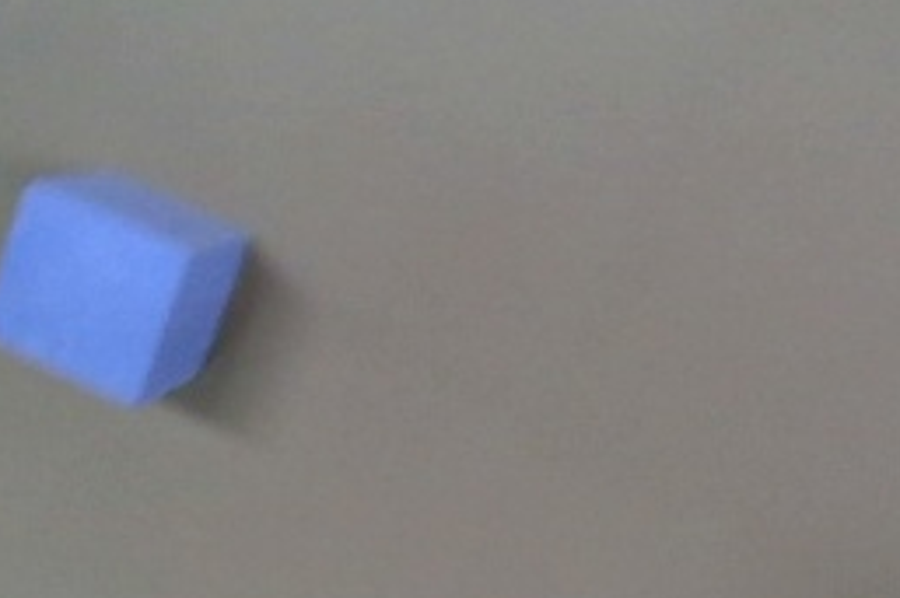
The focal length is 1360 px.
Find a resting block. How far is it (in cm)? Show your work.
Pixel: (113, 288)
Edges: (7, 241), (219, 332)
Size in the image = √((219 − 7)² + (332 − 241)²) = 231 px
Physical size ≈ 8.3 cm
Distance = focal length × physical size / size in the image = 1360 × 8.3 / 231 = 48.9 cm
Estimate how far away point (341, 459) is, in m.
0.535
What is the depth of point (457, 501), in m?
0.533
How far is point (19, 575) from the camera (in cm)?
56.3
